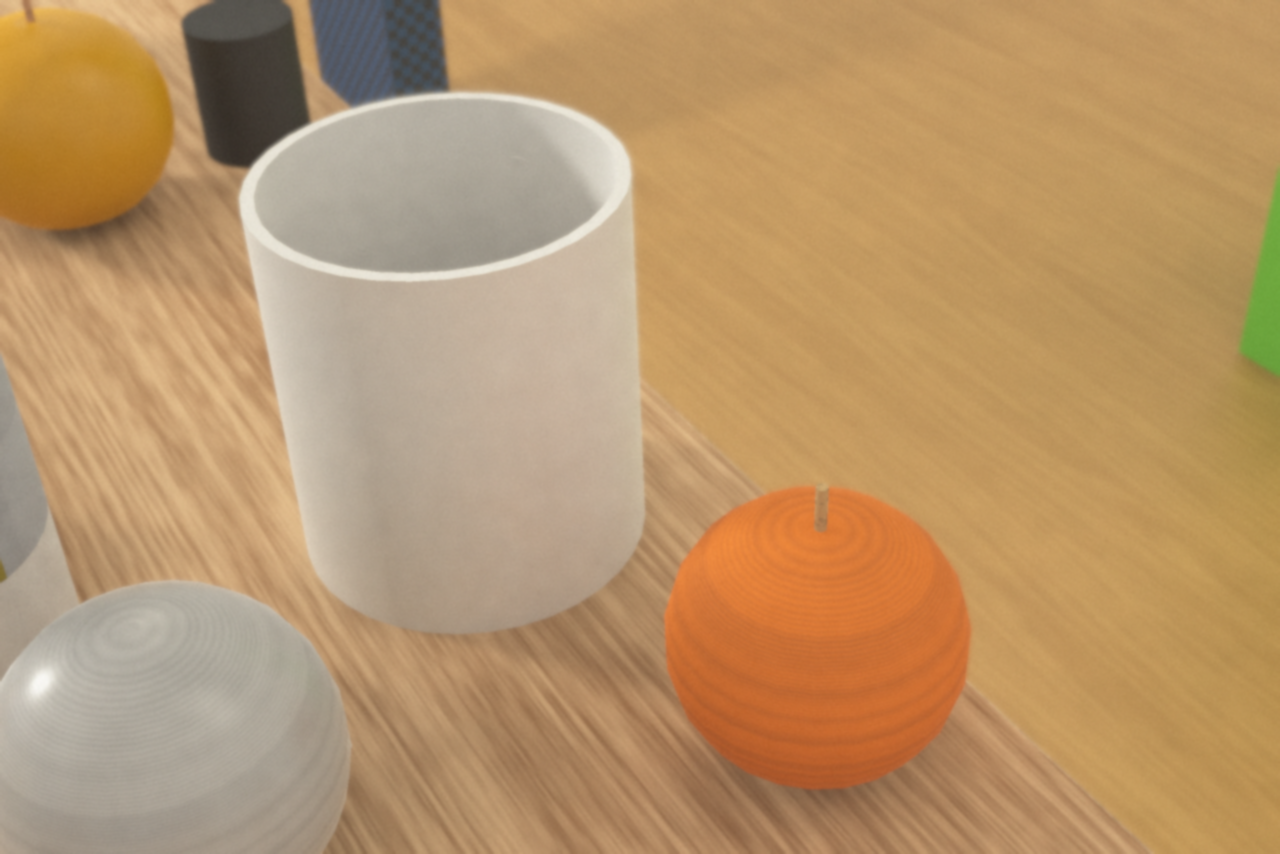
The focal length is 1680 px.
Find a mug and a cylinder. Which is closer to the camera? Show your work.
Mug: pixel (459, 376), depth ≈ 34.2 cm
Cylinder: pixel (245, 77), depth ≈ 55.2 cm
Depths: 34.2 < 55.2
Answer: mug
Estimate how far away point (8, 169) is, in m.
0.502
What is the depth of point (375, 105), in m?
0.391
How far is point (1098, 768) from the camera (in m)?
1.211
